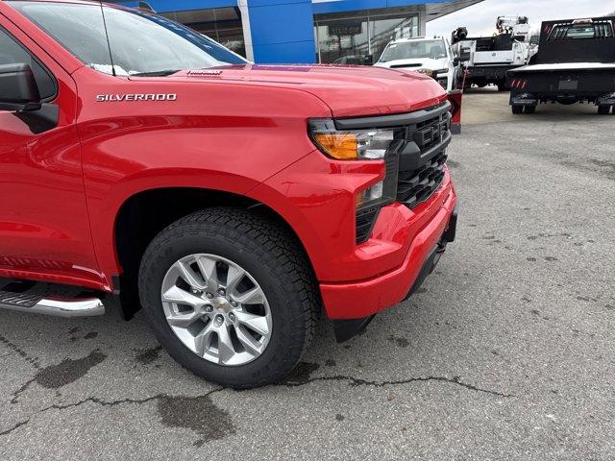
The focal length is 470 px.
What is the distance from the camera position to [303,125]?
187 centimetres

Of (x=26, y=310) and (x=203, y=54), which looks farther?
(x=203, y=54)

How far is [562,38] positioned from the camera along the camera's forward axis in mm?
11547

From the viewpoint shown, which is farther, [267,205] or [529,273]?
[529,273]

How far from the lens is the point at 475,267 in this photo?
3.51m

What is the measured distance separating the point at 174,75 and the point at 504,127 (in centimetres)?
919

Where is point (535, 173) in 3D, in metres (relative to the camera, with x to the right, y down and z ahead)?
(2.99, -0.75, 6.11)

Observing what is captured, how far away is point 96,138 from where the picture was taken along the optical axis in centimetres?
210

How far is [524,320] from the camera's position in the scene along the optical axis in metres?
2.78

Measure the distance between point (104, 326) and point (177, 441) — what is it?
1230 millimetres

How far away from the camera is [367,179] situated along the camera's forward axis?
1894mm

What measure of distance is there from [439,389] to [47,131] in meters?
2.22

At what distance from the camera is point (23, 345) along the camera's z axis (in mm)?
2803

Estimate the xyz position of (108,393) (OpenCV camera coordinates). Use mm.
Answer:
(-1000, 817, 2342)

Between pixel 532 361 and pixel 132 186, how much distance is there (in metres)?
2.15

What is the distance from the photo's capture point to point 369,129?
1921 mm

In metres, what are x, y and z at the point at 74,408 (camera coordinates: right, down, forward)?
(-1.12, 0.86, 2.24)

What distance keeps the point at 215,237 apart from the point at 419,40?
510 inches

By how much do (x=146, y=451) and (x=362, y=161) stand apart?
1.52m

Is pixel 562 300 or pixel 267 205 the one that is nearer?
pixel 267 205

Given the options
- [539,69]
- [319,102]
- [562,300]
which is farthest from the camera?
[539,69]

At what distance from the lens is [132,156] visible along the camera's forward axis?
2.05 metres

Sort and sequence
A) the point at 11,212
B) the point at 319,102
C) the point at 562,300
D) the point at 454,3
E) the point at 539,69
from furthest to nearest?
the point at 454,3 → the point at 539,69 → the point at 562,300 → the point at 11,212 → the point at 319,102
